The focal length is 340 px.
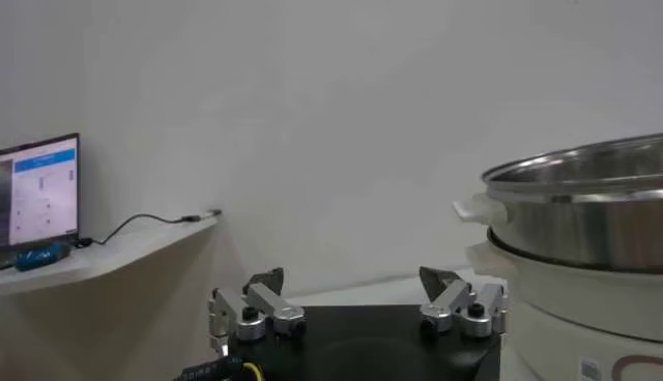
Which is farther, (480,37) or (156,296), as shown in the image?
(156,296)

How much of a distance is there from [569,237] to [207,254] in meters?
0.70

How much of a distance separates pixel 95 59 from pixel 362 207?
675mm

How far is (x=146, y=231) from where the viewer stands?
2.279 ft

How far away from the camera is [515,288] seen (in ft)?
1.20

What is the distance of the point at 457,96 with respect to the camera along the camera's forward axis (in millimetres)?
655

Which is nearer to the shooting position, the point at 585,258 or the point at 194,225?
the point at 585,258

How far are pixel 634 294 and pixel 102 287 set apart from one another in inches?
38.77

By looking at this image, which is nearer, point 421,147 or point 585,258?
point 585,258

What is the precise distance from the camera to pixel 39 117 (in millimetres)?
787

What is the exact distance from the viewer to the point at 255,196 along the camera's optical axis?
2.423ft

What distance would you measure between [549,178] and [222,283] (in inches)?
26.50

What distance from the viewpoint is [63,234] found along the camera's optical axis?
0.72 meters

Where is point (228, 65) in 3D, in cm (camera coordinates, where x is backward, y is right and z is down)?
(-71.0, -22.3, -26.8)

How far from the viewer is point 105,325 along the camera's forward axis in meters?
0.83

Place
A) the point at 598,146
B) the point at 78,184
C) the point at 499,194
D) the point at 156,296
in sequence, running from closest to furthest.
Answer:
the point at 499,194 → the point at 598,146 → the point at 78,184 → the point at 156,296

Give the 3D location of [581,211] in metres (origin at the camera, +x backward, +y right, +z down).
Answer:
(-0.270, 0.198, 0.014)

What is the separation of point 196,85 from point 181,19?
5.47 inches

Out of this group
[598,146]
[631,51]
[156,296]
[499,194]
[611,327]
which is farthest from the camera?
[156,296]

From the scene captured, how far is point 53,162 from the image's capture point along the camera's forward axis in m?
0.76

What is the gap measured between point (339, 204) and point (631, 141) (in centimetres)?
47.7

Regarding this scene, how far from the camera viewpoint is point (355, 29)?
2.185 feet

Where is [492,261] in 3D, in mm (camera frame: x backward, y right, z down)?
(-368, 171, 73)
